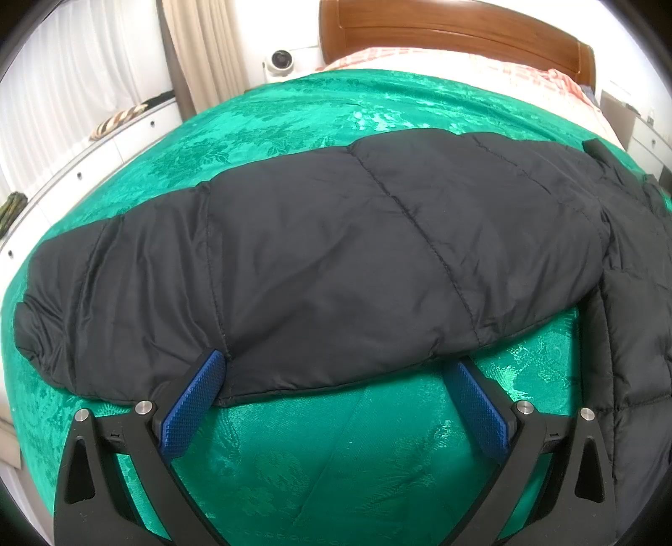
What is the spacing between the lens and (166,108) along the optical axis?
4.274 feet

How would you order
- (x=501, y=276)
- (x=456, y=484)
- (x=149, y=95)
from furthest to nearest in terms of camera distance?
(x=149, y=95)
(x=501, y=276)
(x=456, y=484)

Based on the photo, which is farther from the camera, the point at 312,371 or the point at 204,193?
the point at 204,193

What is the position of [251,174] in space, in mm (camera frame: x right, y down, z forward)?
(-54, -69, 155)

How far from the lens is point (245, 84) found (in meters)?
1.785

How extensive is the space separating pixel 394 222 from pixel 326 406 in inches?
3.23

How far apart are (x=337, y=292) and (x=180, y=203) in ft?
0.418

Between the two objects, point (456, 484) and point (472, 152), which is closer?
point (456, 484)

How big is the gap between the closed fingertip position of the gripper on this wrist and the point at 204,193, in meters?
0.128

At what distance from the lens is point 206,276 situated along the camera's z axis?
0.373ft

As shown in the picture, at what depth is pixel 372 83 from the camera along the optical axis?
41.5 centimetres

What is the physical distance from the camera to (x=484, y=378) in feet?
0.250

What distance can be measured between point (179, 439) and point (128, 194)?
30.7cm

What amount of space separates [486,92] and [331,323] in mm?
918

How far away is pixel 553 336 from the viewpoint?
9.0 cm

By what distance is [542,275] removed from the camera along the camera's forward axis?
85mm

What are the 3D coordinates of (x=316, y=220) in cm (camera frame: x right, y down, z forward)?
(-0.8, -2.8, 11.9)

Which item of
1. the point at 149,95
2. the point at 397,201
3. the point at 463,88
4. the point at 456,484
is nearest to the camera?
the point at 456,484

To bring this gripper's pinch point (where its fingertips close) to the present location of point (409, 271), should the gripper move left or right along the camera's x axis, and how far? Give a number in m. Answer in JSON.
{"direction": "right", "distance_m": 0.029}

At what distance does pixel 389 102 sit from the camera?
338mm

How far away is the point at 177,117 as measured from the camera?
142.2 cm

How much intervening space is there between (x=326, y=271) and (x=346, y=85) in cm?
52.3

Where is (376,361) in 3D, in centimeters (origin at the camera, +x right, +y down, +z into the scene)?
(1.4, 2.7, 8.2)

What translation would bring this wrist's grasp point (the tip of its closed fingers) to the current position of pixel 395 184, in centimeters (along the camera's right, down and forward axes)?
(3.4, -8.7, 0.2)

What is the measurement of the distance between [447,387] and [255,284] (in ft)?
0.288

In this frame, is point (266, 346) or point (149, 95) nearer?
point (266, 346)

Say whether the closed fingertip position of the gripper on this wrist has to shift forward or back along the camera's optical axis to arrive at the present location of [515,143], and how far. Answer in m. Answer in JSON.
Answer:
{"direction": "forward", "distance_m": 0.031}
